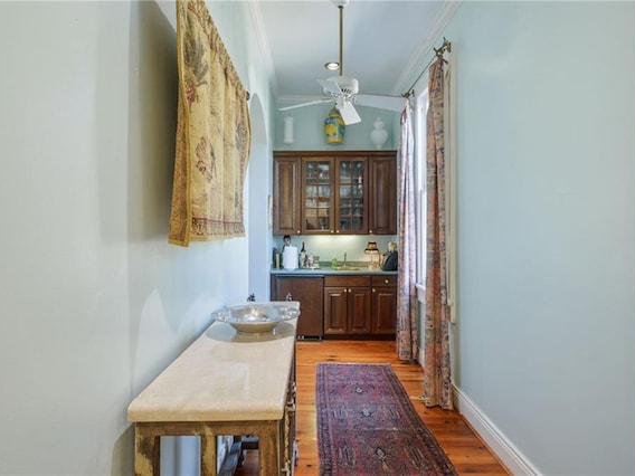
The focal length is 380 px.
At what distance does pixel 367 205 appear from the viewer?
4.86 metres

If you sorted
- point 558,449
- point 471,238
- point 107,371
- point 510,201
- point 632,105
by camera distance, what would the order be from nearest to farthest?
point 107,371, point 632,105, point 558,449, point 510,201, point 471,238

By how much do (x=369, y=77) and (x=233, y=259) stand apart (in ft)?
9.64

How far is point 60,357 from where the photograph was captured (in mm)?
735

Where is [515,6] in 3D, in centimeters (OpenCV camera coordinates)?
(103, -121, 199)

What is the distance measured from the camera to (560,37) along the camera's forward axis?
1636 mm

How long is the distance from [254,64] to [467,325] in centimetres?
262

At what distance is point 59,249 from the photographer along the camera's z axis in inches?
28.6

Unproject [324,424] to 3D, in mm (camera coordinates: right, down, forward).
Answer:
(49, 1245, 2568)

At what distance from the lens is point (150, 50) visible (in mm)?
1155

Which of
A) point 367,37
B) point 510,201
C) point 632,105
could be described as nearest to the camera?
point 632,105

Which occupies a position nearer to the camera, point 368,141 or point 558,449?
point 558,449

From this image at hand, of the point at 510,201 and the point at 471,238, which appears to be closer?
the point at 510,201

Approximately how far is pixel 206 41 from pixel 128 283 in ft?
2.81

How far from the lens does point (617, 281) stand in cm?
134

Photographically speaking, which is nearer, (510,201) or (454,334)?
(510,201)

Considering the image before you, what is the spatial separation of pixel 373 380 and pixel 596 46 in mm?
2772

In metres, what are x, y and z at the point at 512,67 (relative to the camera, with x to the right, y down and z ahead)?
(1.03, -0.90, 2.03)

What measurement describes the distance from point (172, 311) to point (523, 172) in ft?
5.72

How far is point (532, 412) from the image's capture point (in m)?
1.86

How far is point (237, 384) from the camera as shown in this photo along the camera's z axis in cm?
107

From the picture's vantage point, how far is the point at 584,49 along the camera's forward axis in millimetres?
1498

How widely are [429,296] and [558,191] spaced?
4.76 feet
